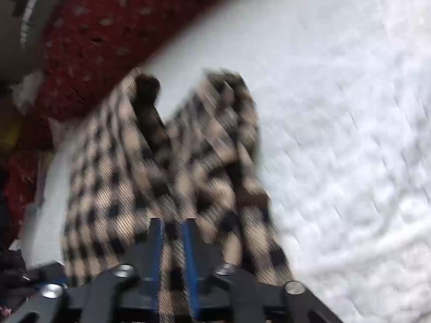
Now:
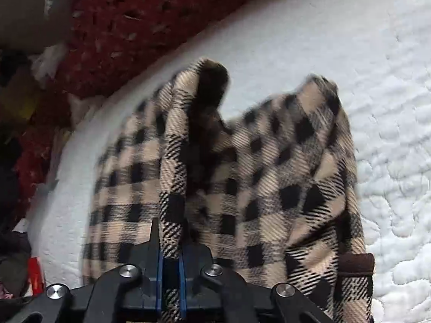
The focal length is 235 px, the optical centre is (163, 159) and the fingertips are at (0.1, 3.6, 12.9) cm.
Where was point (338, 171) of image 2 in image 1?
[247, 143]
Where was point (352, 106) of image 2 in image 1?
[261, 91]
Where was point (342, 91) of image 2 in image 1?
[252, 79]
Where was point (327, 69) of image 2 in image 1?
[241, 63]
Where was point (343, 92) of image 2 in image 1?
[251, 80]
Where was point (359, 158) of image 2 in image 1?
[264, 129]
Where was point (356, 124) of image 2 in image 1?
[264, 104]
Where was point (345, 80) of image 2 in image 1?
[255, 69]
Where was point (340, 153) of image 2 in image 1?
[248, 128]
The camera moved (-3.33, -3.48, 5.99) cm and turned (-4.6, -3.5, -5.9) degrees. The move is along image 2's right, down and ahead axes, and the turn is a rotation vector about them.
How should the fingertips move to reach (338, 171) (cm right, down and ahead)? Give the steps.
Same point in image 1: (247, 143)
Lens distortion: too large to triangulate
Depth by eye ≈ 10.9 cm
Right of the camera ≈ 10.2 cm
Down from the camera ≈ 0.7 cm
Offset = (right, down, depth) − fingertips = (10.2, 0.7, 10.9) − (0.1, 3.6, 12.9) = (10.1, -2.9, -2.0) cm
Is that point where the fingertips would close? no
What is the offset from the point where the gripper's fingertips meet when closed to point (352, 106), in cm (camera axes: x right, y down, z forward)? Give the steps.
Same point in image 1: (261, 91)
Lens distortion: too large to triangulate
Depth by eye ≈ 13.0 cm
Right of the camera ≈ 14.1 cm
Down from the camera ≈ -4.0 cm
Offset = (right, down, depth) − fingertips = (14.1, -4.0, 13.0) − (0.1, 3.6, 12.9) = (14.0, -7.6, 0.1) cm
Is that point where the fingertips would close? no
